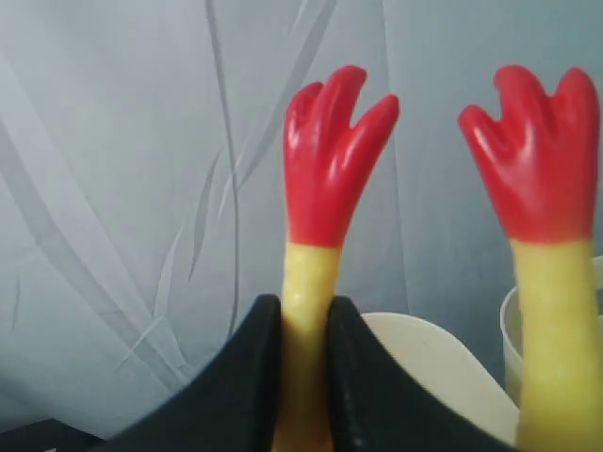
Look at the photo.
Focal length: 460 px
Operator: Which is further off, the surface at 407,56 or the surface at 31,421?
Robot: the surface at 31,421
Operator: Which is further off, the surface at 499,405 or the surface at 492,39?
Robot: the surface at 492,39
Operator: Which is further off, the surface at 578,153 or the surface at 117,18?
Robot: the surface at 117,18
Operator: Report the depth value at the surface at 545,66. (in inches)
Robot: 15.0 in
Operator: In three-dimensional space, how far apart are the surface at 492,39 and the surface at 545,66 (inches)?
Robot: 2.3 in
